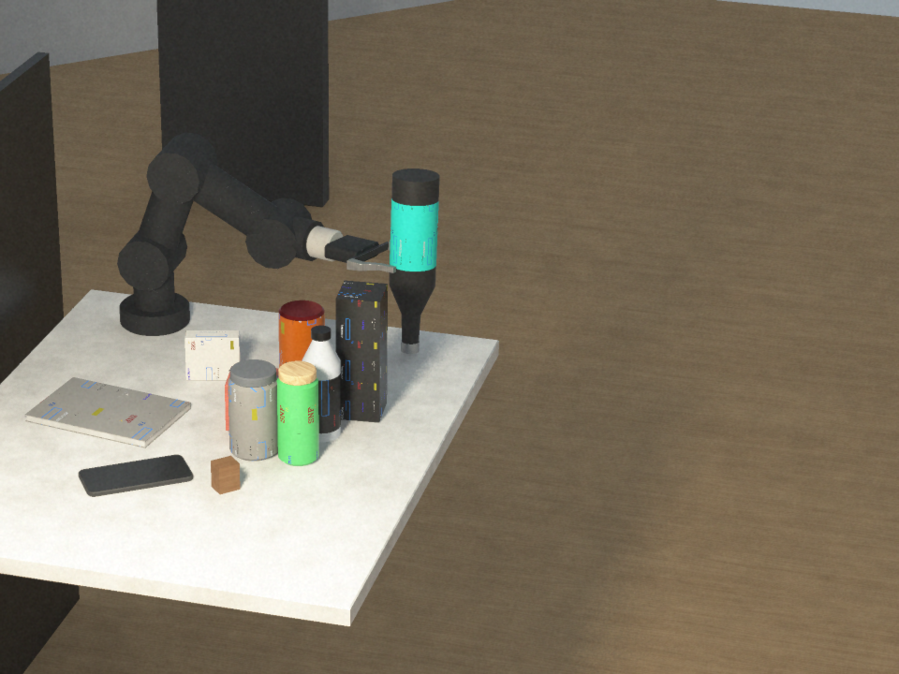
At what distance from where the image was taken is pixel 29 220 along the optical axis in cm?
404.2

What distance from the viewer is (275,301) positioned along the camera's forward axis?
224.75 inches

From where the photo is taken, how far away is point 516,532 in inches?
186.80

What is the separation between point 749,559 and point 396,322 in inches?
50.01

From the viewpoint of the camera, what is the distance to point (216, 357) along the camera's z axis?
152.11 inches

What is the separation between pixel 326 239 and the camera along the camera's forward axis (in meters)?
3.97

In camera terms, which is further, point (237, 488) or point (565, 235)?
point (565, 235)

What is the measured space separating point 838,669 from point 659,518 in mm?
607

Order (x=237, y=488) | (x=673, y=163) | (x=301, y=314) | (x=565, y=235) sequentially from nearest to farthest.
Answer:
(x=237, y=488) → (x=301, y=314) → (x=565, y=235) → (x=673, y=163)

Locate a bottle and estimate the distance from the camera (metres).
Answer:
(413, 247), 3.871 metres

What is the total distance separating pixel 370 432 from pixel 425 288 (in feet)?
0.97

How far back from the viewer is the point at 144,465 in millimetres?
3601

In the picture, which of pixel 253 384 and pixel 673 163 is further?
pixel 673 163

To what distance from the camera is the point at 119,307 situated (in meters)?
4.06

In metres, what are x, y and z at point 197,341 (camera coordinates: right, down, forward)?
(-0.403, 0.007, 3.850)

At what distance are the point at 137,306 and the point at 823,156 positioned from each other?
3.06 m

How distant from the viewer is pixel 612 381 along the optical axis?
535.6 cm

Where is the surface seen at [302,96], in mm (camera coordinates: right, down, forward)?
(-374, -610, 6125)
